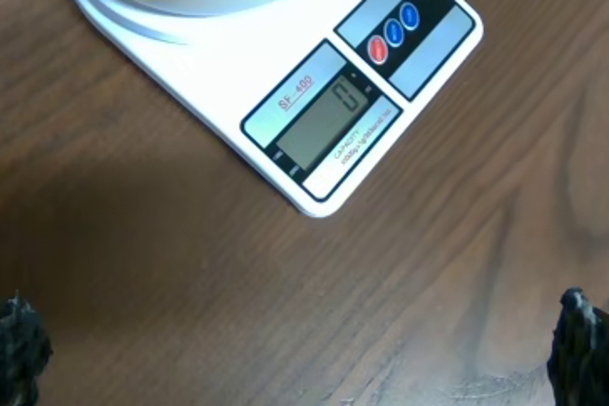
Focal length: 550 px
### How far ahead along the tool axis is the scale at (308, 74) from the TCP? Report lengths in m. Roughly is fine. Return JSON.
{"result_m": 0.19}

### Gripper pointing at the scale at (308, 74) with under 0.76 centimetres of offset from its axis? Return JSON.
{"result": false}

